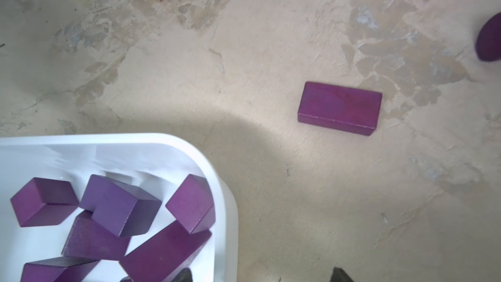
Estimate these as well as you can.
How far does the bare table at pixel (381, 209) sit from the flat purple bar at pixel (340, 108) in centimeters? 7.9 centimeters
For this image, determine the depth of the bare table. Give it in centimeters. 15.2 centimeters
How far is the flat purple bar from me, looking through this camera in centimeters? 15.7 centimeters
